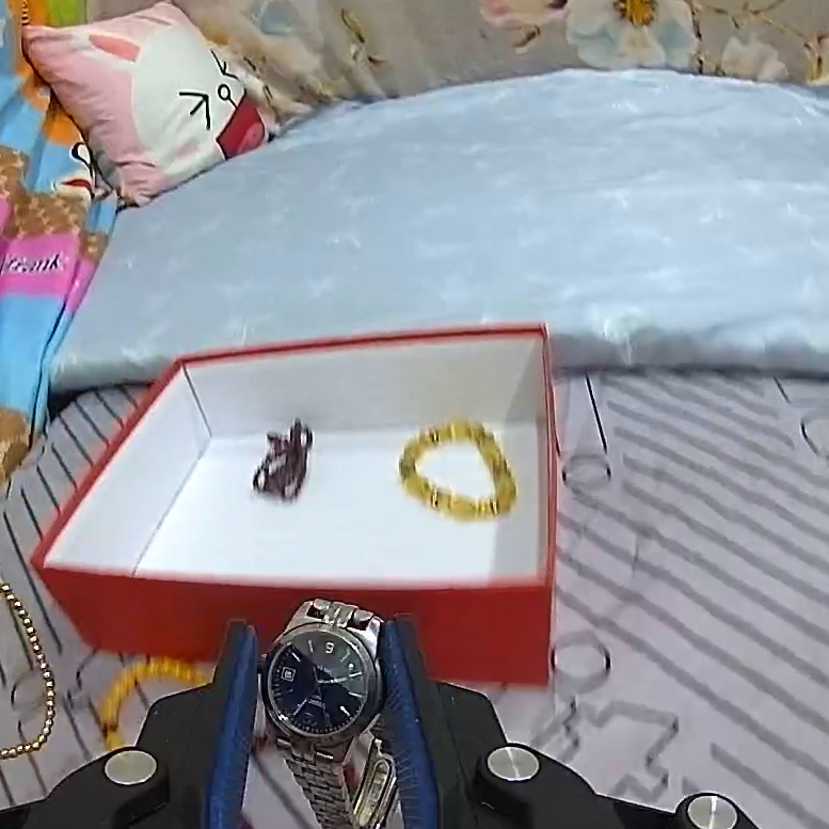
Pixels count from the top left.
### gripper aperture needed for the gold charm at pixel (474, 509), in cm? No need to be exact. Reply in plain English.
A gripper closing on the gold charm at pixel (474, 509) needs an opening of about 6 centimeters.

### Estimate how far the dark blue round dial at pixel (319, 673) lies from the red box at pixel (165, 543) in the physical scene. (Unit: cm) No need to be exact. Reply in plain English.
The red box at pixel (165, 543) and the dark blue round dial at pixel (319, 673) sit about 27 centimeters from each other.

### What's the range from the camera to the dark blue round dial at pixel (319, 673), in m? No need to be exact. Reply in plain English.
The dark blue round dial at pixel (319, 673) lies at roughly 0.11 meters from the camera.

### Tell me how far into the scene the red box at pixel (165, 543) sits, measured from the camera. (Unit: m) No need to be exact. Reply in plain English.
In camera coordinates, the red box at pixel (165, 543) has a depth of 0.37 meters.

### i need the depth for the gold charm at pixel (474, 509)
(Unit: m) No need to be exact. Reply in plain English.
From where the picture was taken, the gold charm at pixel (474, 509) is about 0.33 meters away.

